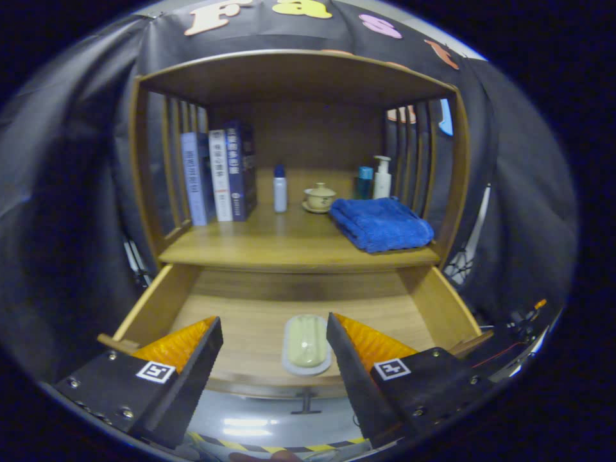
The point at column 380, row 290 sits 42.1 cm from the camera.
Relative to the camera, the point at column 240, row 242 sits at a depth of 37.7 cm.
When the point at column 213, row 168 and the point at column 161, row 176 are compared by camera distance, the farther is the point at column 161, row 176.
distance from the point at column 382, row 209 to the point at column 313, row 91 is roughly 37.1 cm
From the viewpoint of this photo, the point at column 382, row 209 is 45.7 cm away.
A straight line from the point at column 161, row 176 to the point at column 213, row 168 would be 27.4 cm long.
